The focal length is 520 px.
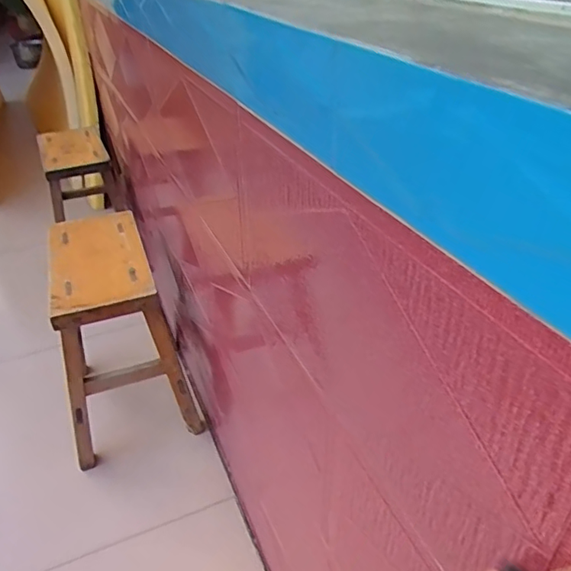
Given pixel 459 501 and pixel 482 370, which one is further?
pixel 459 501

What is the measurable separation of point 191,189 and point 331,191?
1.039 metres

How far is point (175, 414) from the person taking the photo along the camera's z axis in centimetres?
104.7

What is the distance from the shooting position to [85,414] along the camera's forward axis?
3.170 feet

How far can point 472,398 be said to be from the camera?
0.796ft

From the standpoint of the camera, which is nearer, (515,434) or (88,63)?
(515,434)

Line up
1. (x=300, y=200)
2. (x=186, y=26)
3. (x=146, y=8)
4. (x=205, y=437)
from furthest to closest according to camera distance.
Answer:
(x=205, y=437) > (x=146, y=8) > (x=186, y=26) > (x=300, y=200)

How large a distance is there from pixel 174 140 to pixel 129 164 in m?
0.354

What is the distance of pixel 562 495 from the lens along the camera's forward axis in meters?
0.206

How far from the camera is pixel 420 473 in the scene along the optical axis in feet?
1.010

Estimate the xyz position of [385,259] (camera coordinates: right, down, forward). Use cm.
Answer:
(5.4, -1.4, 28.3)

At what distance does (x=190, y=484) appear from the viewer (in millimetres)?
975

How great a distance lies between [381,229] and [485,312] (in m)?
0.081

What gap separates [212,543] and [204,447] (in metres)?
0.174

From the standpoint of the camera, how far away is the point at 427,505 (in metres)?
0.307

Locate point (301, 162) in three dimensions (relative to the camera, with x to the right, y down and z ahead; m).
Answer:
(0.011, -0.085, 0.361)

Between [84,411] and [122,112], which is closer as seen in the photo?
[84,411]

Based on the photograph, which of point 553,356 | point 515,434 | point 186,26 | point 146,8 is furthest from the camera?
point 146,8

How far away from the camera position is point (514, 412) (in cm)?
21.9

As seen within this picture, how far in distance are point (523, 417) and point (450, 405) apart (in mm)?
49

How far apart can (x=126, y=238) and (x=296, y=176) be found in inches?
28.90

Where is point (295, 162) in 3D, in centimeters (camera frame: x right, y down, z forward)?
(0.7, -8.7, 36.8)

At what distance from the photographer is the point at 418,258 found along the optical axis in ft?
0.843
